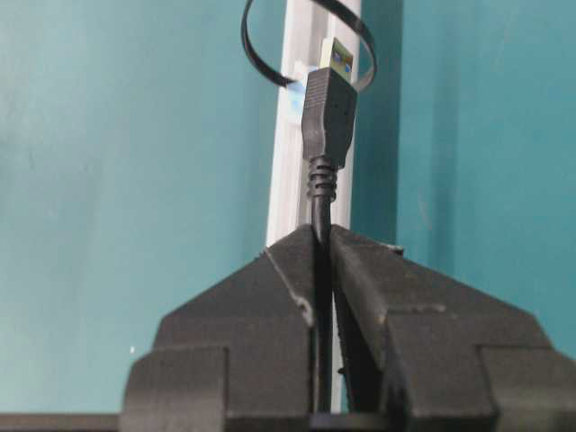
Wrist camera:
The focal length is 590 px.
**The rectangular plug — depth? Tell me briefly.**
Roughly 16.1 cm.

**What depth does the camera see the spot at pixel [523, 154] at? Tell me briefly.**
Approximately 24.4 cm.

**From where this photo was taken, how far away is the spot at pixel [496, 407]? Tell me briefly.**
It's roughly 6.3 cm from the lens.

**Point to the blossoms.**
I don't see any blossoms in this image.

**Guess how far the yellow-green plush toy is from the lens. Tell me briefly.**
I can't tell, because I don't see any yellow-green plush toy.

